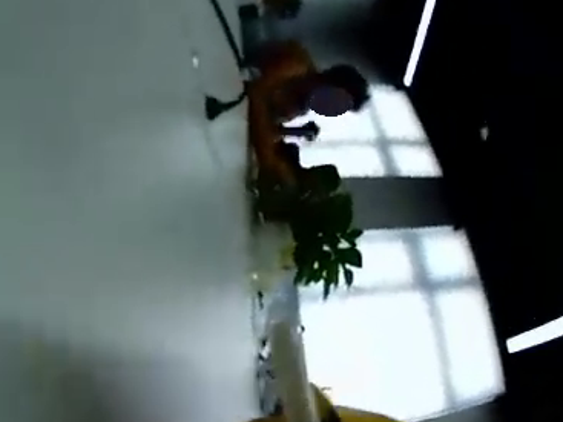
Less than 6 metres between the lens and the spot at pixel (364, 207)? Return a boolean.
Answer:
True
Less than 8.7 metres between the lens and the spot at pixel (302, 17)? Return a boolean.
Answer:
True
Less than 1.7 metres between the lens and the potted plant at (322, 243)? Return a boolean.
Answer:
True
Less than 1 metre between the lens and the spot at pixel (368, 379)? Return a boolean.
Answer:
False
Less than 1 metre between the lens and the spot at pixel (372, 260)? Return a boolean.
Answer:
False
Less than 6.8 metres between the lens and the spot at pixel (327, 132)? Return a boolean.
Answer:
True
